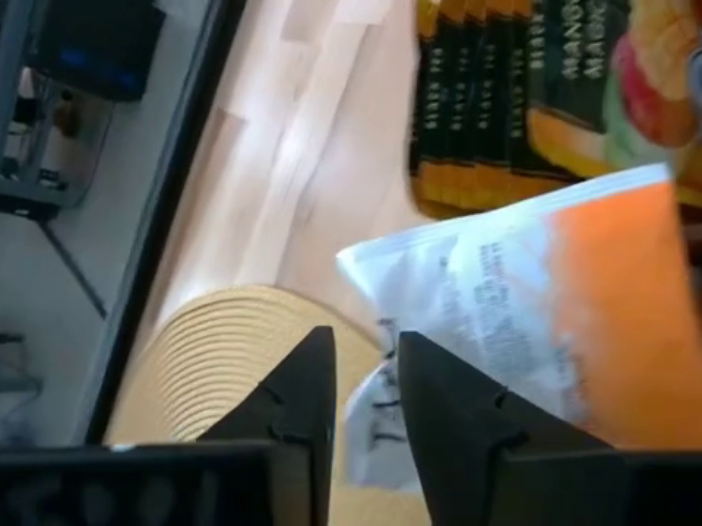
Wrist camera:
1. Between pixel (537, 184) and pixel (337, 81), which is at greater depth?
pixel (337, 81)
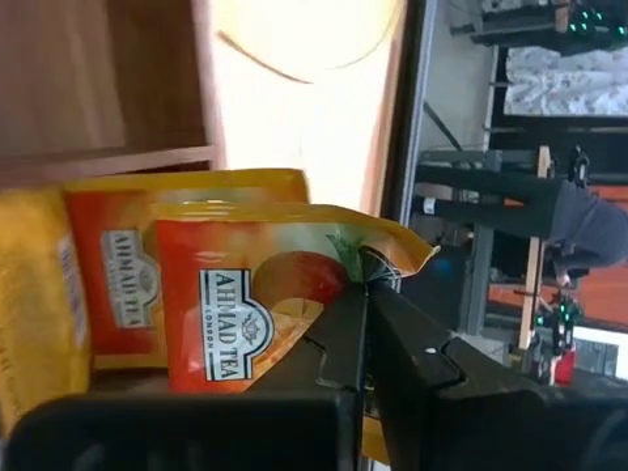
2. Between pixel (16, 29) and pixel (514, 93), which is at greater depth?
pixel (514, 93)
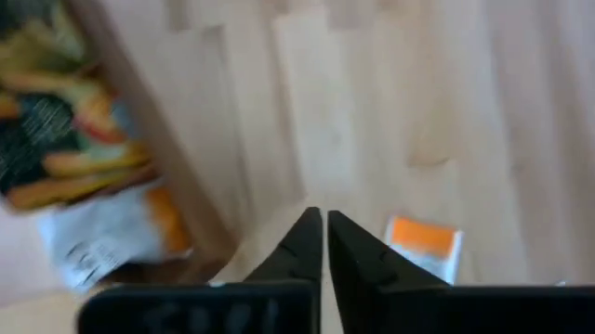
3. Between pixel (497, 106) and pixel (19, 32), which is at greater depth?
pixel (497, 106)
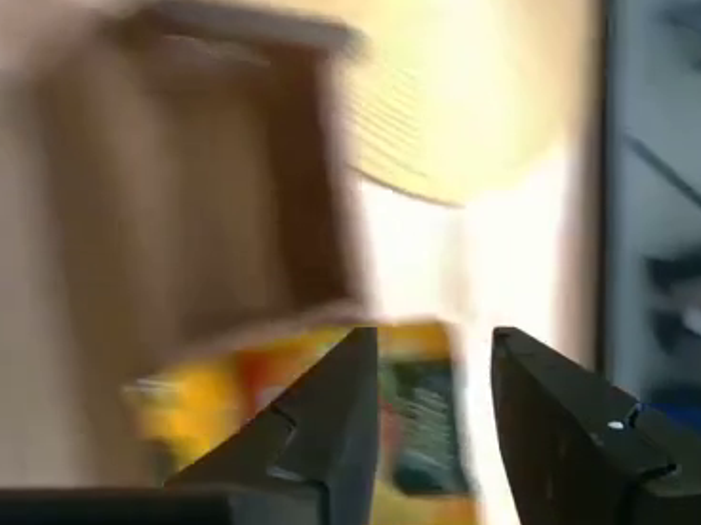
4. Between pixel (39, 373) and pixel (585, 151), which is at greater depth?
pixel (585, 151)
